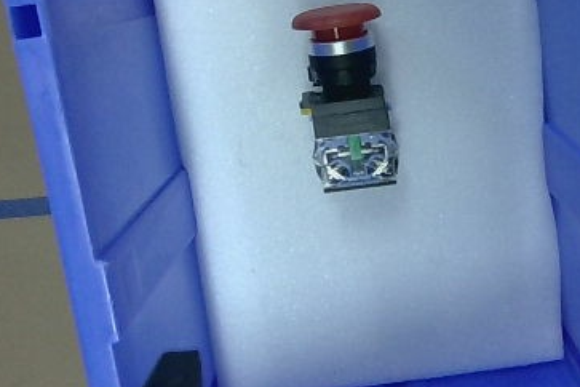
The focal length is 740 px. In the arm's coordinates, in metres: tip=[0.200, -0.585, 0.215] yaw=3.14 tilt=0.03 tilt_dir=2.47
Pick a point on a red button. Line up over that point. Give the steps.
Red button: pixel (345, 101)
Where the gripper would land: (400, 183)
Offset right in the picture: about -0.022 m
Offset up in the picture: about 0.037 m
Picture right, in the arm's axes = (cos(yaw), sin(yaw)) = (cos(3.14), sin(3.14)) = (-1.000, 0.002)
Picture up, in the arm's axes = (-sin(yaw), cos(yaw)) = (-0.002, -1.000)
Move = offset right * picture right + offset up * picture up = -0.022 * (-1.000, 0.002) + 0.037 * (-0.002, -1.000) = (0.022, -0.037) m
New position = tip + move = (0.200, -0.585) + (0.022, -0.037) = (0.222, -0.622) m
Length of the move = sqrt(0.022^2 + (-0.037)^2) = 0.043 m
Lined up to begin with (within 0.02 m)? 0.043 >= 0.02, so no
